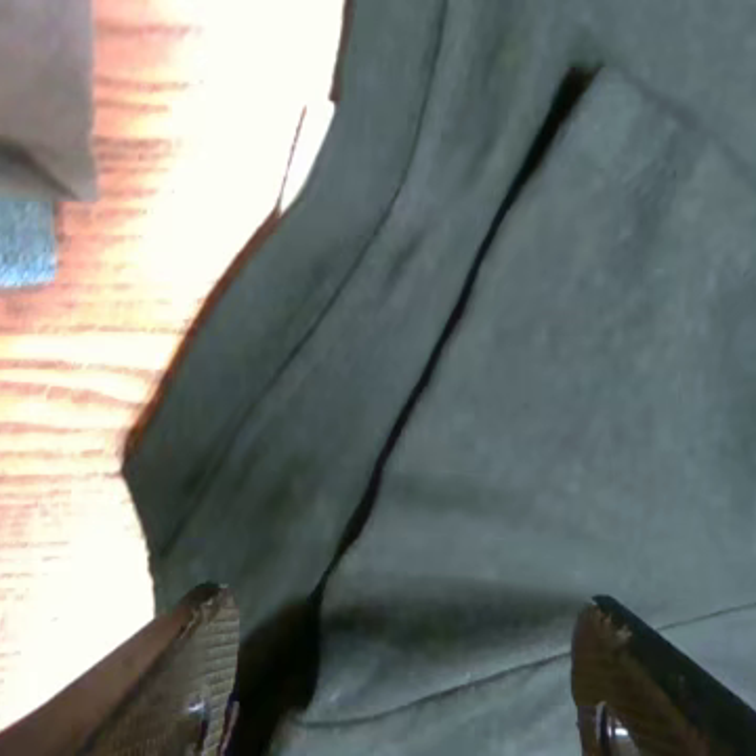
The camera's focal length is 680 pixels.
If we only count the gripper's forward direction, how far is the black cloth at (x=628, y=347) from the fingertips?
0.104 meters
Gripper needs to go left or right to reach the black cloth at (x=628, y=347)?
right
